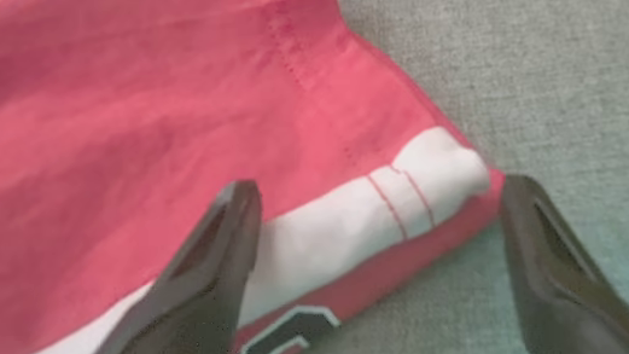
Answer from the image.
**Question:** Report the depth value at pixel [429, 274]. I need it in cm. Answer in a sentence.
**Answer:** I'd estimate 11.3 cm.

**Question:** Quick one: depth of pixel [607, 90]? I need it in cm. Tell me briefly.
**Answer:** Somewhere near 12.2 cm.

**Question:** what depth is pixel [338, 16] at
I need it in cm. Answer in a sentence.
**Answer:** Pixel [338, 16] sits about 14.1 cm away.

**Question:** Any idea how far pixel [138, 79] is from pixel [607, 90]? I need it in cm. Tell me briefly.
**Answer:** Around 10.4 cm.

